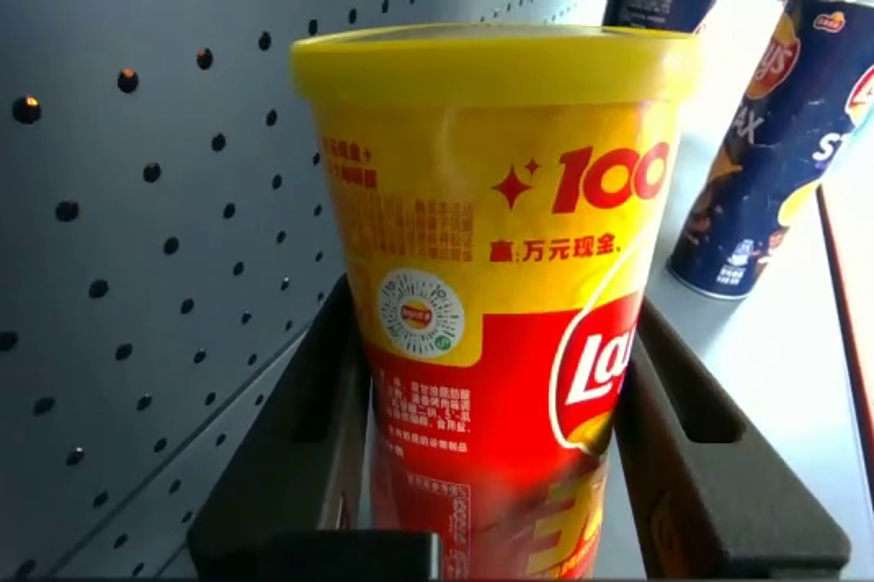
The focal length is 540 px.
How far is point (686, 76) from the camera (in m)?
0.06
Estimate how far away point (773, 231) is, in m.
0.37
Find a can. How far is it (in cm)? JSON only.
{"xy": [838, 40], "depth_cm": 29.2}
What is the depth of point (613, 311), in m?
0.08
